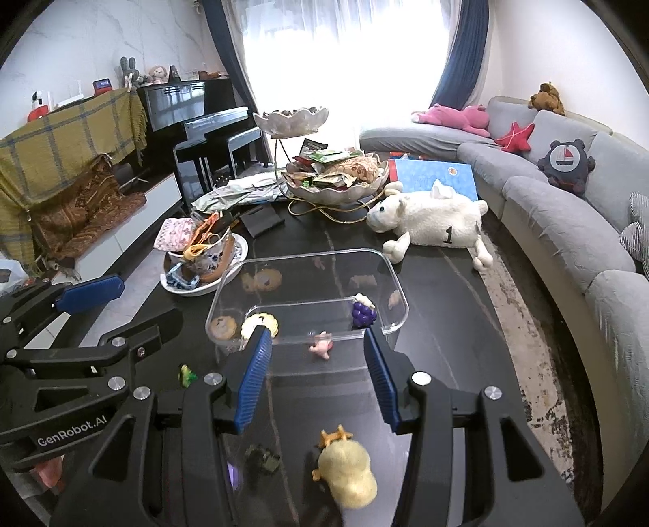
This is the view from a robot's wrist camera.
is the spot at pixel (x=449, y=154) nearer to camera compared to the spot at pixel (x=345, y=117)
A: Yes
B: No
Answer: A
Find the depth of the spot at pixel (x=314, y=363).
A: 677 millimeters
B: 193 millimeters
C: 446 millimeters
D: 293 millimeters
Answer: D
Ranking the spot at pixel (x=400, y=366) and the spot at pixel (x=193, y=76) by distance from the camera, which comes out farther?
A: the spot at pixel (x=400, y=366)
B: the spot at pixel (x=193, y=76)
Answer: B
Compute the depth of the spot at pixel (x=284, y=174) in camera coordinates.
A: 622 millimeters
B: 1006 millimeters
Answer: A
